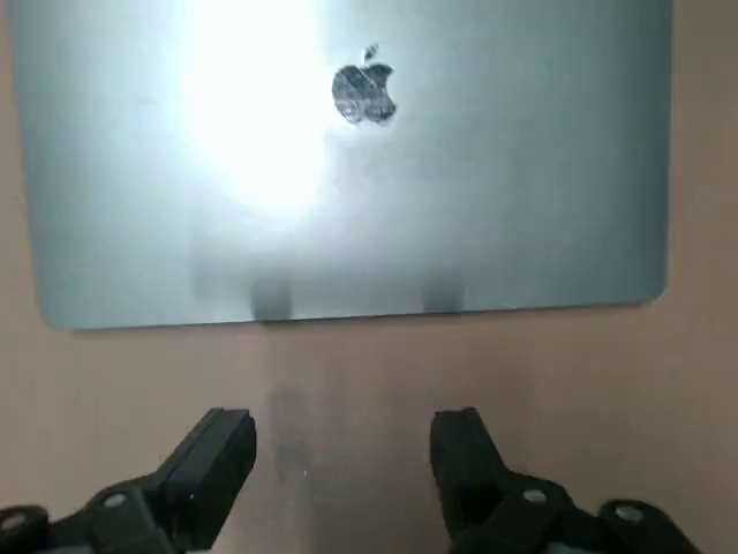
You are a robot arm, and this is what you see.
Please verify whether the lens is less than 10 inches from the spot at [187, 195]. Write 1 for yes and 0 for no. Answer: 1
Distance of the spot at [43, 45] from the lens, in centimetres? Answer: 20.2 centimetres.
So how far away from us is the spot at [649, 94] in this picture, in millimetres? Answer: 218 millimetres.
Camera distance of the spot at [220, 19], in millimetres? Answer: 201 millimetres.
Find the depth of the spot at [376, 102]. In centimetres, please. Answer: 21.1 centimetres.
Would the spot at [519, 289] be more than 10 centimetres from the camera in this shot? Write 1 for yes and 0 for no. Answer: 1
